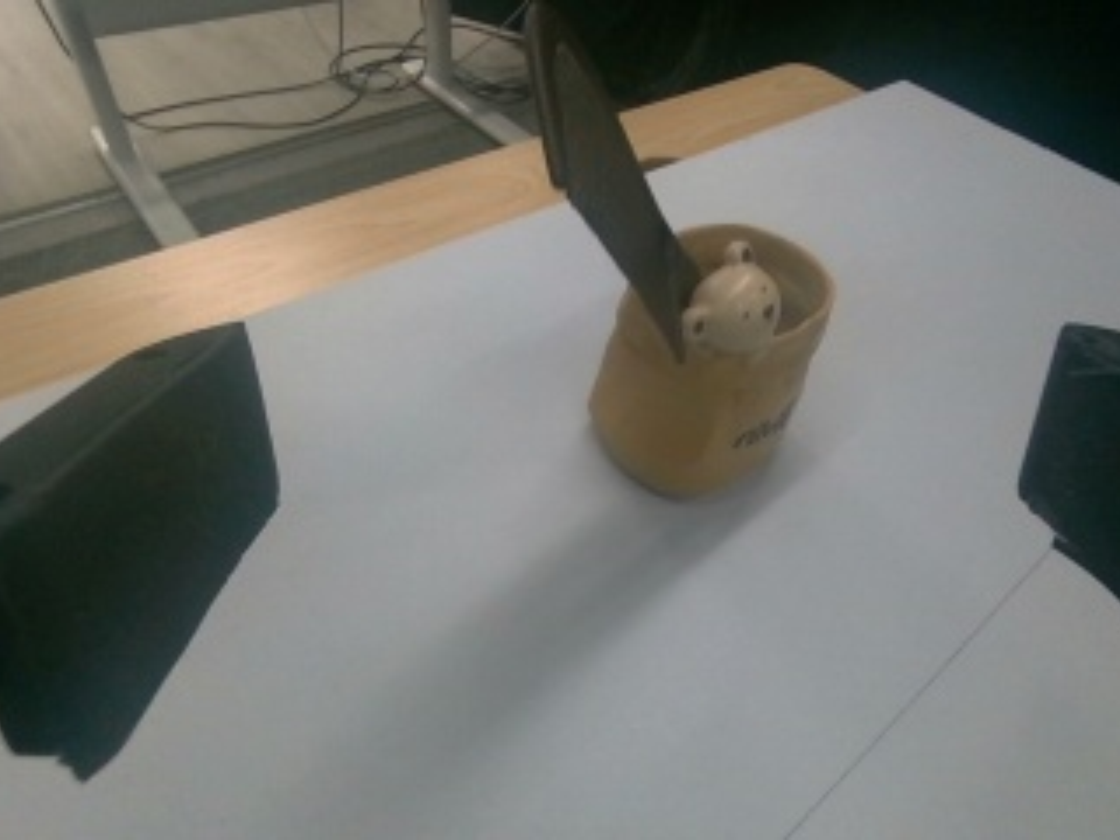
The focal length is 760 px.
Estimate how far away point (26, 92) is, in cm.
165.9
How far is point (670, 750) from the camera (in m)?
0.23
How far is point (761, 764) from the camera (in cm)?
23.3
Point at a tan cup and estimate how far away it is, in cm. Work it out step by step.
Pixel: (694, 414)
Opposite edges: (616, 326), (800, 394)
Apparent size = √((800 − 616)² + (394 − 326)²) = 196 px
Actual size ≈ 7.2 cm
Depth = focal length × actual size / apparent size = 760 × 7.2 / 196 = 27.9 cm
